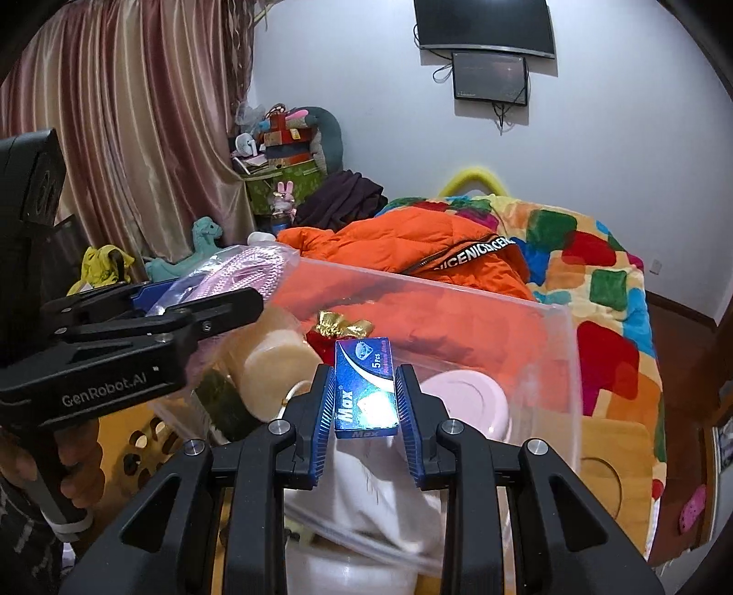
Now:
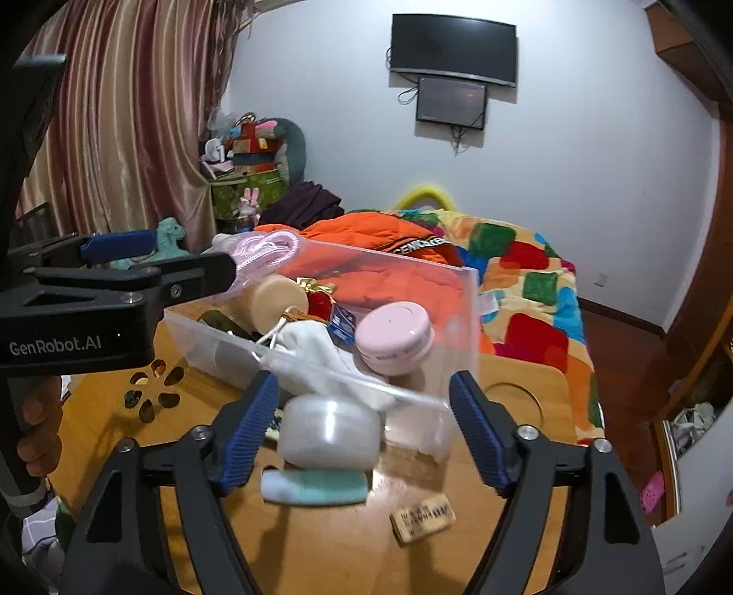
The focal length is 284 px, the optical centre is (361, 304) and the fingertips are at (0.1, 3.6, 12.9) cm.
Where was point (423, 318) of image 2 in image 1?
[499, 408]
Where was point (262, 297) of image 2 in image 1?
[256, 371]
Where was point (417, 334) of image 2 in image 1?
[497, 432]
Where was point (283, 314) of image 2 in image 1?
[286, 398]
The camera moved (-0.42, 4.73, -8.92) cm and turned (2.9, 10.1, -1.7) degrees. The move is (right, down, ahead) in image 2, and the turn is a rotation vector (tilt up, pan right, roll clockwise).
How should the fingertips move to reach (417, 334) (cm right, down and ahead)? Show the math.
Match in image 1: (497, 432)
Lens distortion: too large to triangulate
Estimated depth ≈ 20.2 cm
Right of the camera = (x − centre x) × depth ÷ focal length = (417 − 361) × 20.2 ÷ 284 = 4.0 cm
Down from the camera = (y − centre y) × depth ÷ focal length = (334 − 304) × 20.2 ÷ 284 = 2.1 cm
Offset = (right, down, depth) − fingertips = (4.0, 2.1, 20.2) − (0.1, 3.6, 12.9) = (3.9, -1.5, 7.3) cm
Is that point where the fingertips would close? no
